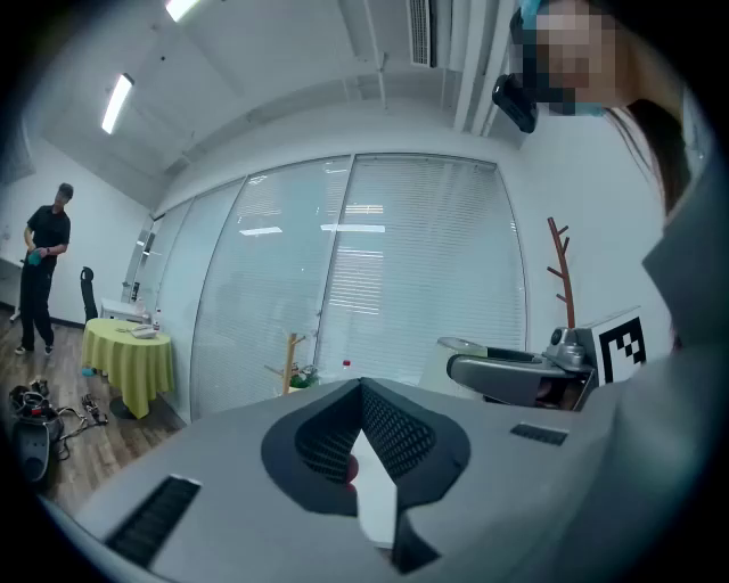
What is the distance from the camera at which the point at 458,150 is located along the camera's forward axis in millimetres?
949

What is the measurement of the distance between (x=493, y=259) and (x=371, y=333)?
0.748 meters

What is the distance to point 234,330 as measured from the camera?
93.3 cm

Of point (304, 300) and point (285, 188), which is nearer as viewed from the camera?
point (304, 300)

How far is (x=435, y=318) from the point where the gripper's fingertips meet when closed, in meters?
0.739

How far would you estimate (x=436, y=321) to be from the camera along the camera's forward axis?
0.764m

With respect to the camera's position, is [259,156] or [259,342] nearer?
[259,342]

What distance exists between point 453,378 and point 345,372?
2.147 feet

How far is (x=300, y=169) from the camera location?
1.150m

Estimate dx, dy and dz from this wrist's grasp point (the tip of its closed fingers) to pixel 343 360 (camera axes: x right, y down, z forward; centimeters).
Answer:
(-11.0, 28.6, 68.8)

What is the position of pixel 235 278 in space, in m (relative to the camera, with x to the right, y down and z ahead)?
(-0.885, -0.086, 1.016)

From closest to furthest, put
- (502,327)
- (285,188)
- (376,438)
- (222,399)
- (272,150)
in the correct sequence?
(376,438) < (502,327) < (222,399) < (285,188) < (272,150)

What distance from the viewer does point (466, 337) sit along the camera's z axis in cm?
72.3

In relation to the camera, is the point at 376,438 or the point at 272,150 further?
the point at 272,150

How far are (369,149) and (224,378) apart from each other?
188.9 cm

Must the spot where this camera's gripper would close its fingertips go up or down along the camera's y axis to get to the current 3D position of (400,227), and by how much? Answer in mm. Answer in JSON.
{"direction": "up", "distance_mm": 404}

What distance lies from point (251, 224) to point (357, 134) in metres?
1.112

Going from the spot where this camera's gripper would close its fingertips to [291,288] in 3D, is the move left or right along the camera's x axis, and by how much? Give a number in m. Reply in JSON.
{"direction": "left", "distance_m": 0.421}

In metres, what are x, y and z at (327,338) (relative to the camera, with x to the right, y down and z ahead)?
(-0.185, 0.241, 0.834)

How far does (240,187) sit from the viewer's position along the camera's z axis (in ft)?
4.051

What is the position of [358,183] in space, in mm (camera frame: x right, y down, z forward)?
(-40, -702, 1017)

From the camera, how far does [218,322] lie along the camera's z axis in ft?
3.185

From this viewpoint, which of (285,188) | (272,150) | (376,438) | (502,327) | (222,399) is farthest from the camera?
(272,150)

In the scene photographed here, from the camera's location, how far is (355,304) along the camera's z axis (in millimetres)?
847

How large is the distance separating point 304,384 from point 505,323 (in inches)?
38.93

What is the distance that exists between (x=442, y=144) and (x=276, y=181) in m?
1.324

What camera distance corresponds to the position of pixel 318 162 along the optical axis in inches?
44.60
